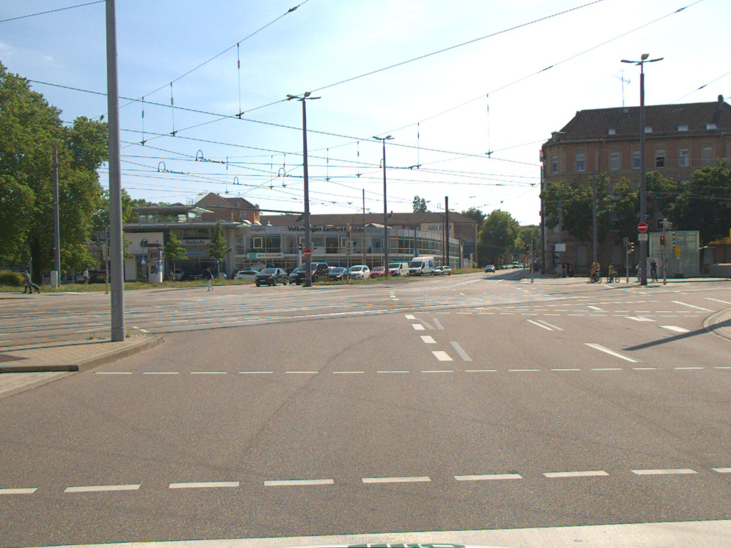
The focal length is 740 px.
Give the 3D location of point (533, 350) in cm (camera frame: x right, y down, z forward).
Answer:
(328, 141, 1436)

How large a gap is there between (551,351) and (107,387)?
8147 mm

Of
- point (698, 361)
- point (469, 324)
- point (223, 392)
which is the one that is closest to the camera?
point (223, 392)

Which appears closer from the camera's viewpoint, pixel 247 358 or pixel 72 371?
pixel 72 371

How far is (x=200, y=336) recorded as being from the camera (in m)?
16.6

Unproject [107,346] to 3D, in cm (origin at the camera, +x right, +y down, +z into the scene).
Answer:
(-470, 126, 1346)

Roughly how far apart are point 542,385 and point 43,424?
20.4 feet

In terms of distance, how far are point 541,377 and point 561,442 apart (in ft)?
13.9

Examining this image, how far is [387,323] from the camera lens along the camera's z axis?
20.1 meters

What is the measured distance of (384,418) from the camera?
7.63 meters

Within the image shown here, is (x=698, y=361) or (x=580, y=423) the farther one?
(x=698, y=361)

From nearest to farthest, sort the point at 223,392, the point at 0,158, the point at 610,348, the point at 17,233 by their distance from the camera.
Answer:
the point at 223,392 → the point at 610,348 → the point at 17,233 → the point at 0,158

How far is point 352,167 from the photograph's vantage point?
3032 cm

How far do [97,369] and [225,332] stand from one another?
633 cm

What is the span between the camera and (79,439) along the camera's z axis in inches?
264

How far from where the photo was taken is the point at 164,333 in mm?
17415

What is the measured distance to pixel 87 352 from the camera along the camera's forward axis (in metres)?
12.4

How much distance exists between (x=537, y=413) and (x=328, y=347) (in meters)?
7.16

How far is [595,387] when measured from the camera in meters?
9.80

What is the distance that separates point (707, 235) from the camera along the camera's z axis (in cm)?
7886

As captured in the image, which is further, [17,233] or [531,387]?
[17,233]

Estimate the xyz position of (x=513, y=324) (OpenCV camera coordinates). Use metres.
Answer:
(3.94, 1.29, 19.66)

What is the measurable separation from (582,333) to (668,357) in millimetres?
4454
